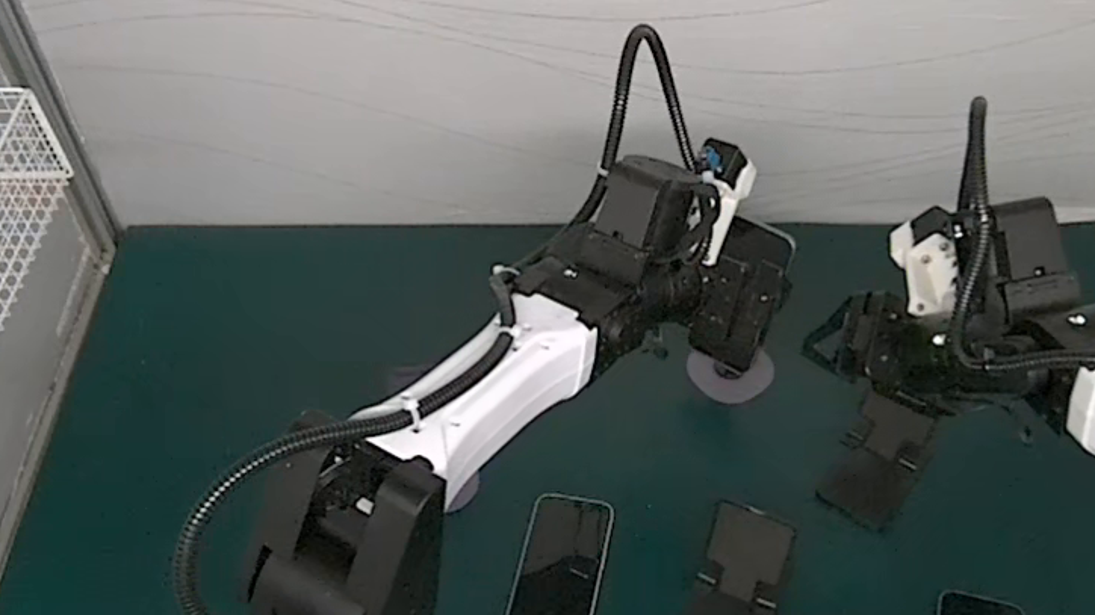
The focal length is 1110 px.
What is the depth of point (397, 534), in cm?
55.6
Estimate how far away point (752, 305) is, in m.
0.878
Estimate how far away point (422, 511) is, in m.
0.552
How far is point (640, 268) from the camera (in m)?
0.770
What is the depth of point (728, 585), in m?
0.916
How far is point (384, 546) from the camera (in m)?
0.556
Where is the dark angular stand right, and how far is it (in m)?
(871, 481), 1.020 m
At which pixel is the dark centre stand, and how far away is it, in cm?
(737, 591), 91.5 cm
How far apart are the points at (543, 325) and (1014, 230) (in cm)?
30.3
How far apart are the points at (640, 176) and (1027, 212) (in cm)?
25.3
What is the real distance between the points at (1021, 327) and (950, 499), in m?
0.405
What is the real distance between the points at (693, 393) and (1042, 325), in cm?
49.3
